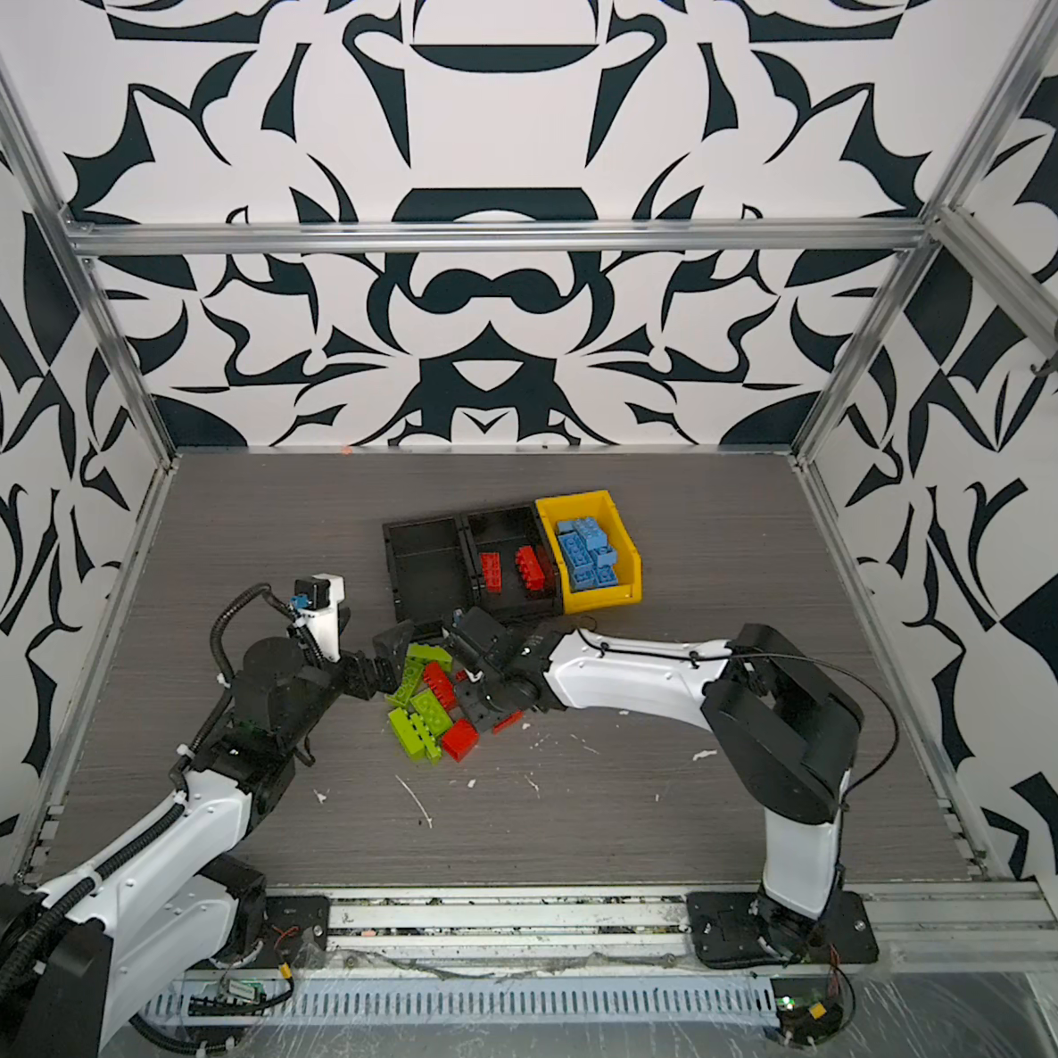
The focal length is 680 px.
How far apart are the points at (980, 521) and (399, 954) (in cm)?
88.7
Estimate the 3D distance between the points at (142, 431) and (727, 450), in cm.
107.3
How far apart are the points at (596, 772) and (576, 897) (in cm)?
15.1
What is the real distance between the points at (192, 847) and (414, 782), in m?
0.373
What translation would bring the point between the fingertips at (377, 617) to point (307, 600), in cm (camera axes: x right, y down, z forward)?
-6.0, -3.5, -12.1
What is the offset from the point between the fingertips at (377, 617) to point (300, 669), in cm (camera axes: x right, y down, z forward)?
-5.1, 2.2, -19.3
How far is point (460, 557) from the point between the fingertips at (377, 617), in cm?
20.9
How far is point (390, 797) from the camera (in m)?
0.854
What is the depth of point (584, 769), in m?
0.884
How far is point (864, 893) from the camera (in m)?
0.789
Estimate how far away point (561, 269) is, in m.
1.025
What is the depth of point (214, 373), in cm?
115.3
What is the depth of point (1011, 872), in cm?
83.2
